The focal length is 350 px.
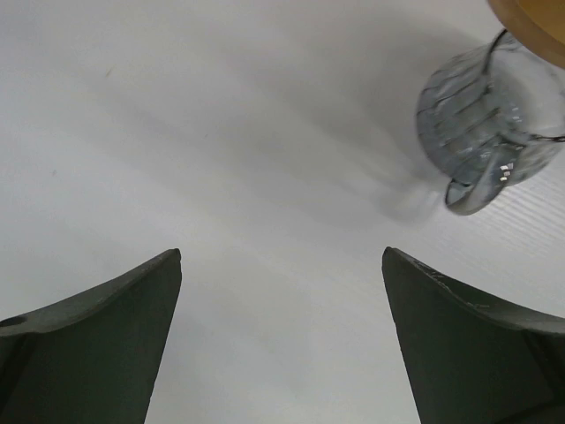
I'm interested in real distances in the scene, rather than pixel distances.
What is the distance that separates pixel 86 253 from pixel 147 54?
190 mm

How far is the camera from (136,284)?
0.342 feet

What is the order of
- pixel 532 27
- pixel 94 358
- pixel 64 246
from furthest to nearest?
pixel 64 246
pixel 532 27
pixel 94 358

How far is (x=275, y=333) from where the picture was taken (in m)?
0.290

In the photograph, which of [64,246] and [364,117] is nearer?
[364,117]

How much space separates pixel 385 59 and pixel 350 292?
0.200 metres

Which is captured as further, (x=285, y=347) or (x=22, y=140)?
(x=22, y=140)

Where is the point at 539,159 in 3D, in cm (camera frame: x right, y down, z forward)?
(20.1, -4.4, 27.0)

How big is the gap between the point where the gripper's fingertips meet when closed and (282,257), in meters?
0.145

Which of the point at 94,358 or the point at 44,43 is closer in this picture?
the point at 94,358

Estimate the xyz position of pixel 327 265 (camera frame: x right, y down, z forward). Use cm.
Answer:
(3.5, 4.2, 28.9)

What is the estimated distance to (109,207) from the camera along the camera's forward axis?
1.019 ft

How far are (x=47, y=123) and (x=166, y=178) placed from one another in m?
0.131

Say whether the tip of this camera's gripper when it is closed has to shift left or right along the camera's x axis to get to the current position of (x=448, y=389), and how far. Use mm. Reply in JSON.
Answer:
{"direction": "right", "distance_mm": 45}

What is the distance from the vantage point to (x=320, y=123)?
29.6cm

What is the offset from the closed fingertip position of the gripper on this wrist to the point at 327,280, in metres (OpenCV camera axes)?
(0.037, 0.037, 0.139)

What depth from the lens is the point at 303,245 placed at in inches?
11.48

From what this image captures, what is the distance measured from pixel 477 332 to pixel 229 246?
239 mm

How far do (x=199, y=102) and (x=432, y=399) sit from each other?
0.936 feet

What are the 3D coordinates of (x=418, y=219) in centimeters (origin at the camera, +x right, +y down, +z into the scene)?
(10.9, 0.4, 28.3)

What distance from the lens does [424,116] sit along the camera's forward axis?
0.942 ft

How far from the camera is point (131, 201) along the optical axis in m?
0.309

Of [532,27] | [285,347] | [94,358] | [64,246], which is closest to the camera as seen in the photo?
[94,358]

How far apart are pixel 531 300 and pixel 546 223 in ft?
0.208

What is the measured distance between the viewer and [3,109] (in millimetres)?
326

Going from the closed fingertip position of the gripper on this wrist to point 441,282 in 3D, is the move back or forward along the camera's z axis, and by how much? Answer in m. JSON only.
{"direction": "back", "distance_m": 0.047}

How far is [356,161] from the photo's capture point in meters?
0.291
